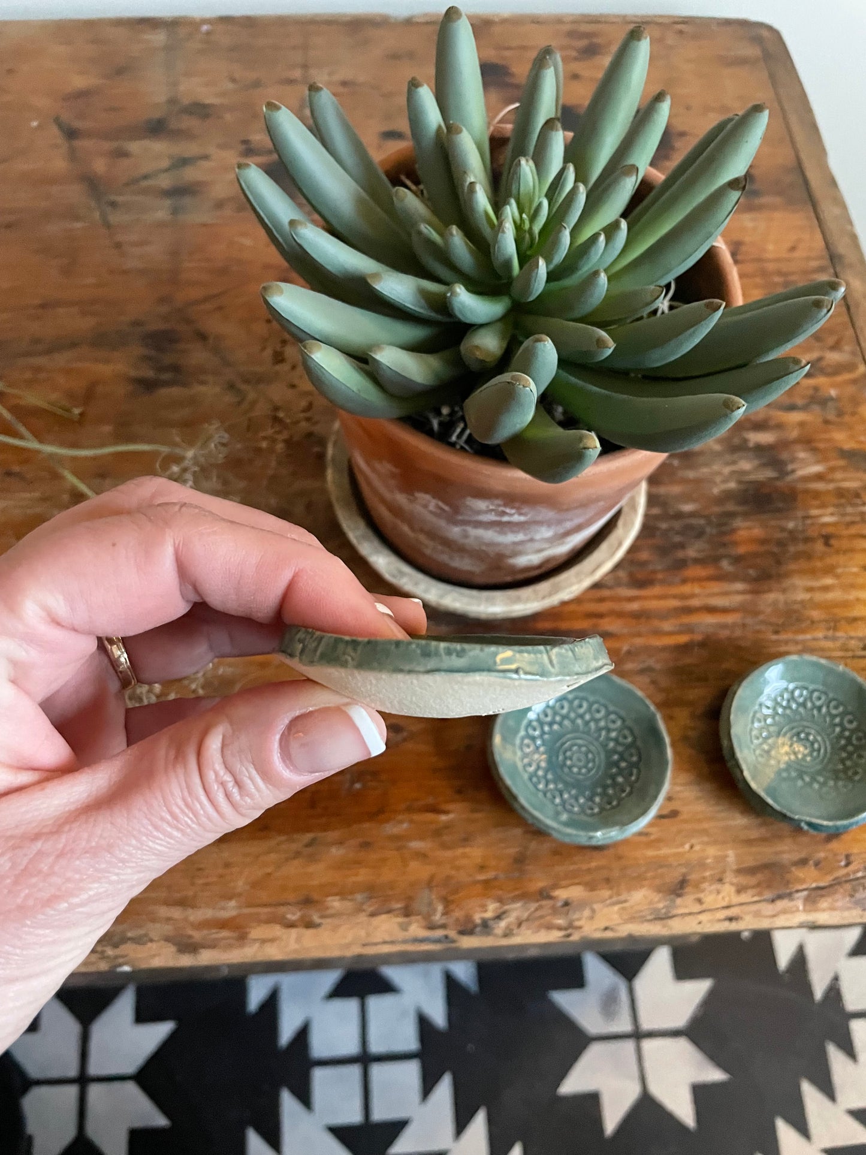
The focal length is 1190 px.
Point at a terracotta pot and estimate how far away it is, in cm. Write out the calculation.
Location: (492, 493)
Edges: (406, 555), (731, 258)
Size in the image = sqrt((731 - 406)^2 + (555 - 258)^2) = 440 px
True size: about 12.3 cm
Depth = focal length * true size / size in the image = 1190 * 12.3 / 440 = 33.3 cm
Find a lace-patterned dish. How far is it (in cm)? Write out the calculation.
Location: (584, 761)
Edges: (492, 768), (670, 757)
Size in the image = sqrt((670 - 492)^2 + (768 - 757)^2) = 178 px
True size: about 5.7 cm
Depth = focal length * true size / size in the image = 1190 * 5.7 / 178 = 38.1 cm
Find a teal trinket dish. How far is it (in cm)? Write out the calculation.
Location: (446, 670)
Edges: (284, 659), (610, 668)
Size in the image = sqrt((610 - 284)^2 + (668 - 659)^2) = 326 px
True size: about 6.5 cm
Depth = focal length * true size / size in the image = 1190 * 6.5 / 326 = 23.7 cm
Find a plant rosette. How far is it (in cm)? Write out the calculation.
Location: (519, 304)
Edges: (238, 174), (760, 406)
Size in the image = sqrt((760 - 238)^2 + (406 - 174)^2) = 571 px
True size: about 14.9 cm
Depth = focal length * true size / size in the image = 1190 * 14.9 / 571 = 31.1 cm
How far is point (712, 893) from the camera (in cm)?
36.3
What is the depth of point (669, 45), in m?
0.490
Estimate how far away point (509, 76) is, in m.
0.472
